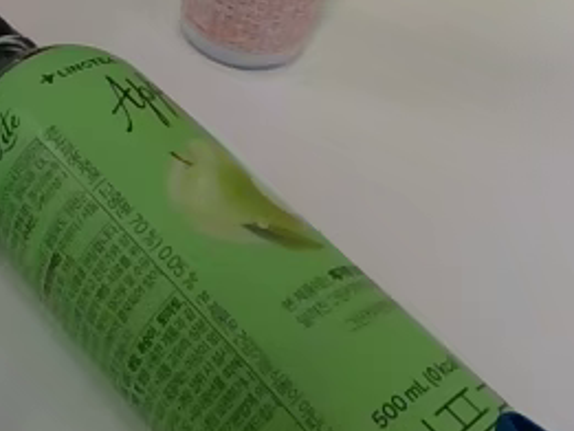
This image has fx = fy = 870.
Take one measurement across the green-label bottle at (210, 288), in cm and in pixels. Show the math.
Physical span: about 5.9 cm
Edge pixels: (110, 382), (291, 213)
Apparent span = sqrt((291 - 110)^2 + (382 - 213)^2) = 248 px
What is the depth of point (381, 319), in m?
0.186
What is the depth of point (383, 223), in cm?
29.2
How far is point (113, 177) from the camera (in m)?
0.206
